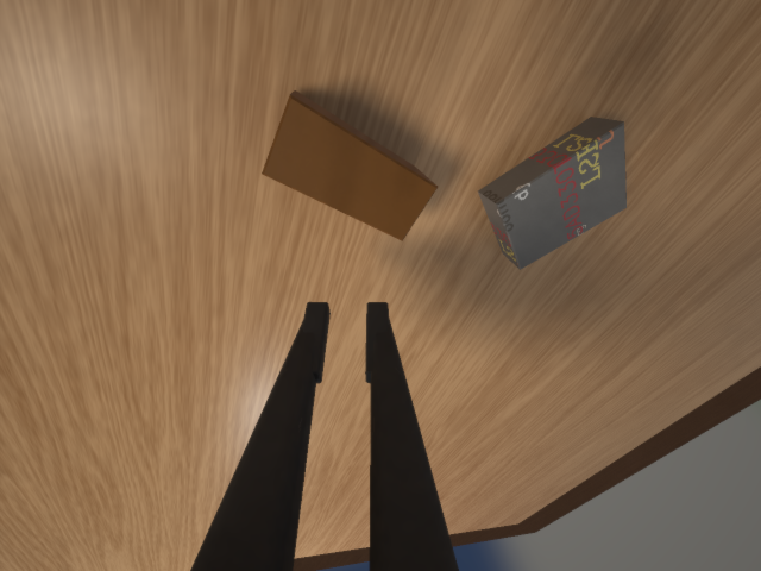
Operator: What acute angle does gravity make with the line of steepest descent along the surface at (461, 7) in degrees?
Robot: 90 deg
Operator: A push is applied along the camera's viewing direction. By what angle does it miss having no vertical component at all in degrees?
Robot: 52 deg
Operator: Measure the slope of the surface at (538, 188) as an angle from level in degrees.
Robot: 1 deg
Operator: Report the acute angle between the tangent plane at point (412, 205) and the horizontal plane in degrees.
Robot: 0 deg
